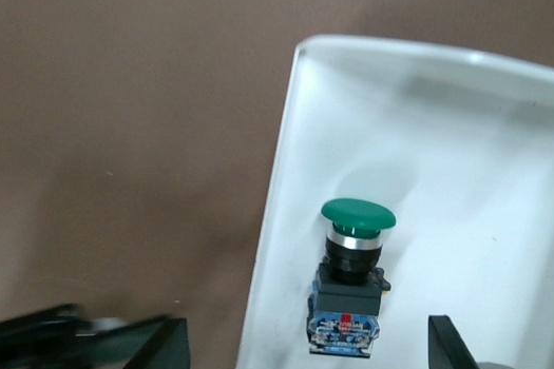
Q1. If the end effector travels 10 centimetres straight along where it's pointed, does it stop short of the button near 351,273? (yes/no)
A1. No

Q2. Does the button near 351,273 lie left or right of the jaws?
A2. Right

